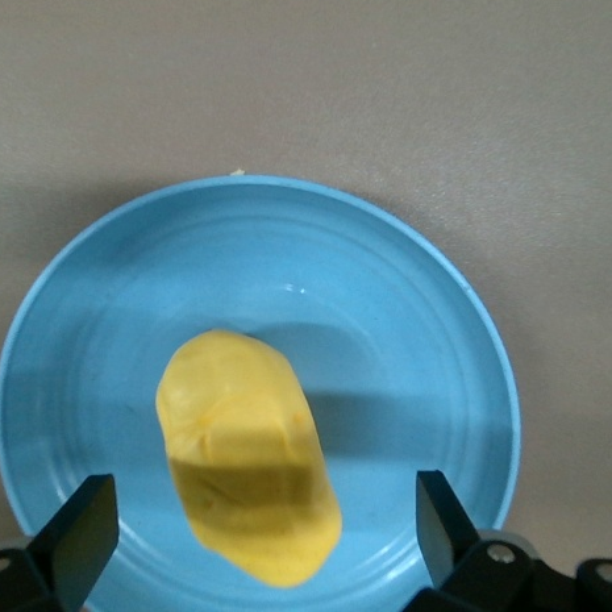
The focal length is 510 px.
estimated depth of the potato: 6 in.
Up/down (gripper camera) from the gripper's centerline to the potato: Up.
